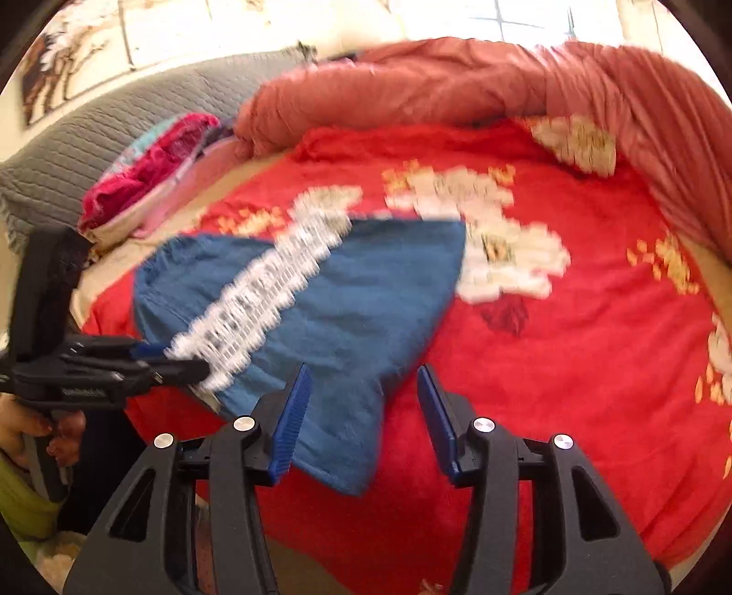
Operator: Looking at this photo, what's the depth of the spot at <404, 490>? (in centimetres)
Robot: 11.1 centimetres
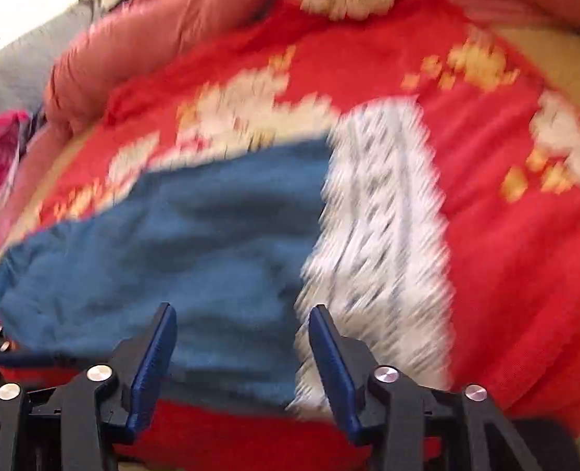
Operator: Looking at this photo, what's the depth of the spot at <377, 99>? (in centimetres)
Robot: 27.5 centimetres
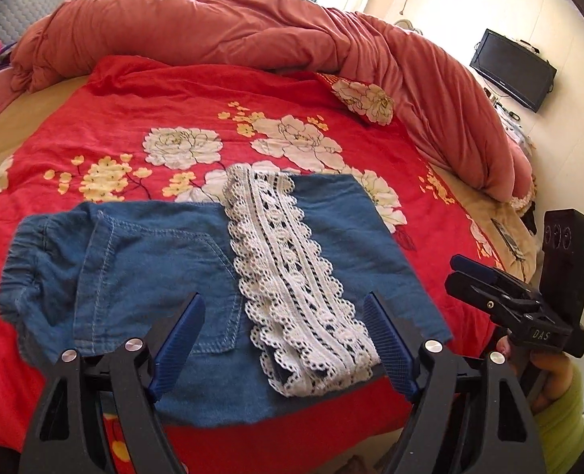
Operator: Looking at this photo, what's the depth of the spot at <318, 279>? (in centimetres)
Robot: 18.5 centimetres
